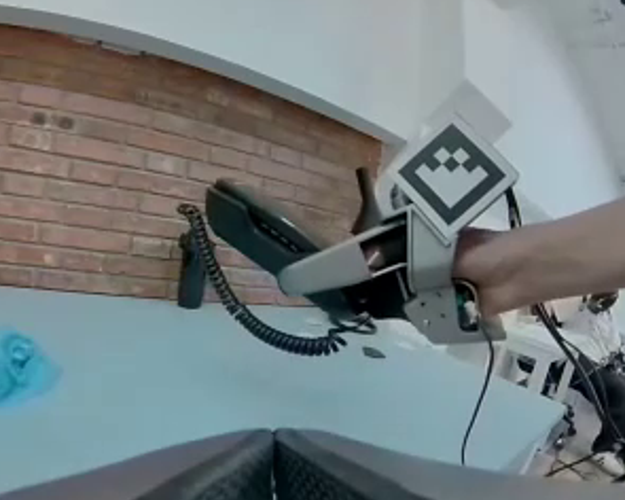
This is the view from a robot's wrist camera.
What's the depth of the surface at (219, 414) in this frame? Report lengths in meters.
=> 0.379 m.
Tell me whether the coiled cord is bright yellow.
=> No, the coiled cord is black.
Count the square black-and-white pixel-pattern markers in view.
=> There is one such marker.
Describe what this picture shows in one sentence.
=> A person's arm holds a gripper device with a black-and-white square marker near a black corded telephone on a pale table, with a brick wall behind it.
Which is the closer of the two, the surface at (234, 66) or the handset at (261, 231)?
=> The handset at (261, 231).
